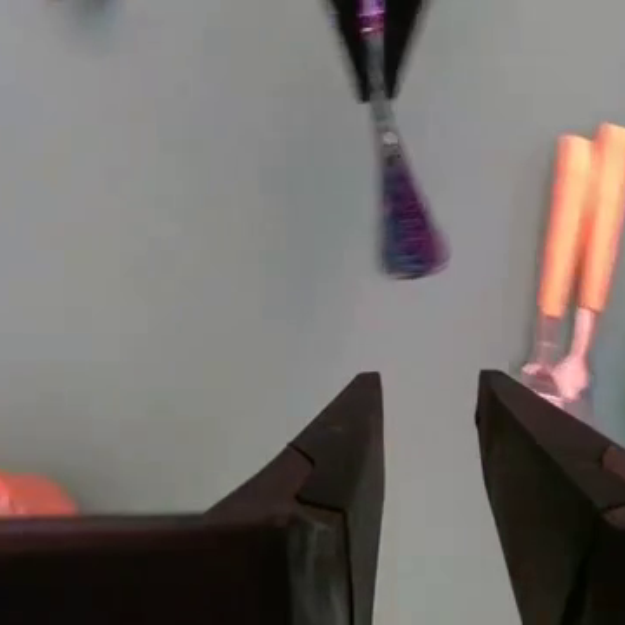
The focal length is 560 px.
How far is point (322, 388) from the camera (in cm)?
30.2
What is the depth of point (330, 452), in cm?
7.2
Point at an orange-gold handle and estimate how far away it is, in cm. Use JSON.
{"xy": [572, 184], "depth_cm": 31.9}
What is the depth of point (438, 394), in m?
0.307
